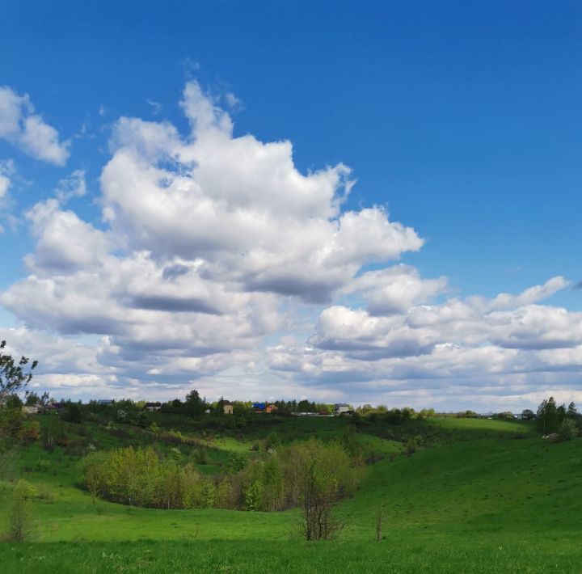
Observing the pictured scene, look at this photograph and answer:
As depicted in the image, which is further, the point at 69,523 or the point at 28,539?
the point at 69,523

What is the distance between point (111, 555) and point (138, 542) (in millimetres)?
12334

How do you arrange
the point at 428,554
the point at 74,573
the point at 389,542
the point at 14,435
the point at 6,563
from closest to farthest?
the point at 74,573
the point at 6,563
the point at 428,554
the point at 389,542
the point at 14,435

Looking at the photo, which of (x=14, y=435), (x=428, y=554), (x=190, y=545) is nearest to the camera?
(x=428, y=554)

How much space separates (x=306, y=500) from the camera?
40312 millimetres

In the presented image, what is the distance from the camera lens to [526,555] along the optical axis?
27.1 metres

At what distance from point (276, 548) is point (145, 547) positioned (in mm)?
8046

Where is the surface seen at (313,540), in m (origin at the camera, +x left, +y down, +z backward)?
(-1.68, 19.10, -37.78)

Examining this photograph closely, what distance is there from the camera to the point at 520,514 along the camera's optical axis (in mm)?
63531

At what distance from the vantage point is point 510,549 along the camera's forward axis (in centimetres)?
3081

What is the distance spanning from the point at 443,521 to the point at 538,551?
43.7 m

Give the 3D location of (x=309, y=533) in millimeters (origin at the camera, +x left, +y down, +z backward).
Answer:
(-1469, 19094, -38750)

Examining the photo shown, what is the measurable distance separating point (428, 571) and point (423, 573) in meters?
0.82

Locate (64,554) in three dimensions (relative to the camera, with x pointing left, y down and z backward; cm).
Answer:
(1275, 1502, -2817)

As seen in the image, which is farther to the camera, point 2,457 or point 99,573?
point 2,457

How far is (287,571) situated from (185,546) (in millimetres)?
15533

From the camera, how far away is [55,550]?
3103 cm

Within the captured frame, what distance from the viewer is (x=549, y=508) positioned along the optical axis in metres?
62.9

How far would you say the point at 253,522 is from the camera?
79.1 metres

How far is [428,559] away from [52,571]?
1695 cm

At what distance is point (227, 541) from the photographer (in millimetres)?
38938

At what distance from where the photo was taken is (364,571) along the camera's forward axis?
18562 mm
